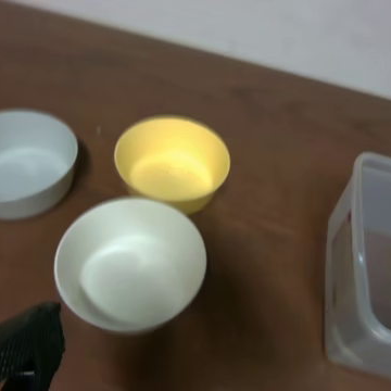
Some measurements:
Depth estimate for the pale grey bowl located at (5, 161), please. [m] -> Estimated at 0.398 m.
Need to know the nearer one: the white bowl located at (129, 262) or the yellow bowl located at (172, 163). -> Looks like the white bowl.
Which is nearest the camera out of pixel (317, 88) and pixel (309, 234)? -> Pixel (309, 234), by the look of it.
How far away does pixel (184, 146) sit from the point where this was shot? [m] -> Estimated at 0.423 m.
